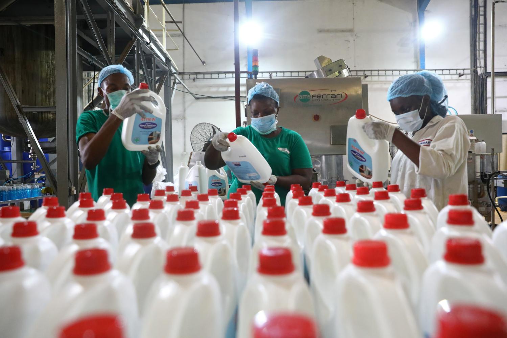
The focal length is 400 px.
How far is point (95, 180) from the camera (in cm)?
177.9
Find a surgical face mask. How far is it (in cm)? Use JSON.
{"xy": [411, 119], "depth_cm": 179.9}
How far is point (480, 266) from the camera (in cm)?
67.7
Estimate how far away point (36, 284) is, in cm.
72.4
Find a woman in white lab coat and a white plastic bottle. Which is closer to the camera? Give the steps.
Woman in white lab coat: pixel (427, 138), depth: about 173.6 cm
White plastic bottle: pixel (329, 270), depth: about 81.4 cm
Depths: 81.4 < 173.6
Closer to the camera: white plastic bottle
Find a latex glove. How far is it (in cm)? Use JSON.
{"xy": [134, 104], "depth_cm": 160.7}
